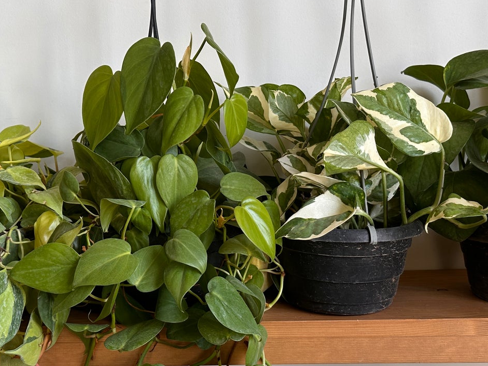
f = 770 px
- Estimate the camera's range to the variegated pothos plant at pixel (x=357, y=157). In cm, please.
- About 75.6 centimetres from the camera.
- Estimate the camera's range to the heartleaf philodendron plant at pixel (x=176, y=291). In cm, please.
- About 73.2 centimetres from the camera.
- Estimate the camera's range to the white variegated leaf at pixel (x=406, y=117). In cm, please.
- About 77.3 centimetres from the camera.
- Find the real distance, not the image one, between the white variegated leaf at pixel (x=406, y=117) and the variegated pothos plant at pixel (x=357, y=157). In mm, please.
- Roughly 69 millimetres in a straight line.
